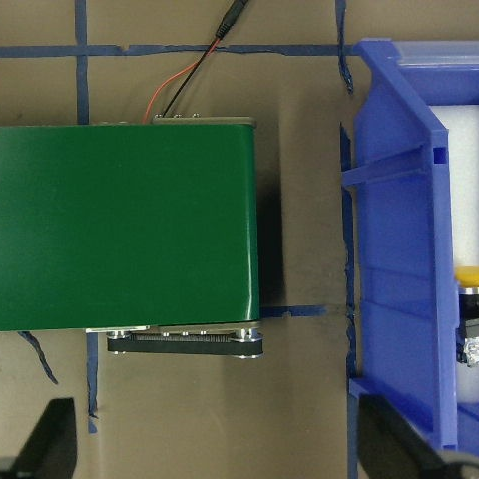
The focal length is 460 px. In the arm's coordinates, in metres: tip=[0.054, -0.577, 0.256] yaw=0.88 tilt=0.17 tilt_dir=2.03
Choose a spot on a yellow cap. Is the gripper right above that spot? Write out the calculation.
Yellow cap: at (471, 276)
Where the gripper would land: (179, 329)
Error right in the picture: about 0.240 m
Error up in the picture: about 0.033 m
Picture right, in the arm's axes = (cos(yaw), sin(yaw)) = (cos(0.88), sin(0.88)) = (0.637, 0.771)
Picture up, in the arm's axes = (-sin(yaw), cos(yaw)) = (-0.771, 0.637)
Move = error right * picture right + error up * picture up = 0.240 * (0.637, 0.771) + 0.033 * (-0.771, 0.637) = (0.127, 0.206) m
Target = tip + move = (0.054, -0.577) + (0.127, 0.206) = (0.181, -0.371) m
Length of the move = sqrt(0.127^2 + 0.206^2) = 0.242 m
Lined up (within 0.02 m)? 0.242 >= 0.02, so no
